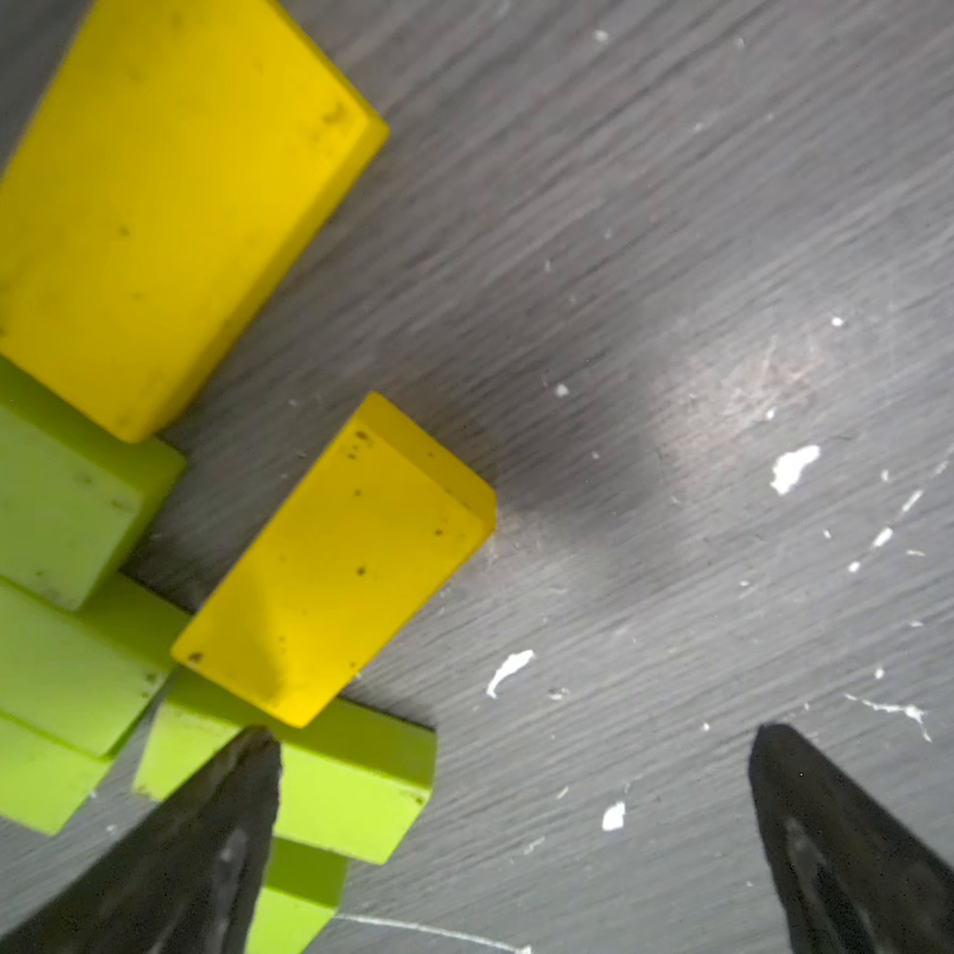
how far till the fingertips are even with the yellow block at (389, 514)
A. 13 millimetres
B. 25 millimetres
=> A.
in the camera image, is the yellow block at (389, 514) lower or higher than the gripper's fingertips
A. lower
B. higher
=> B.
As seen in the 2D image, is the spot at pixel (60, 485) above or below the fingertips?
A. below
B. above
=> B.
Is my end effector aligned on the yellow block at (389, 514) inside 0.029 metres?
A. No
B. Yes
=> A.
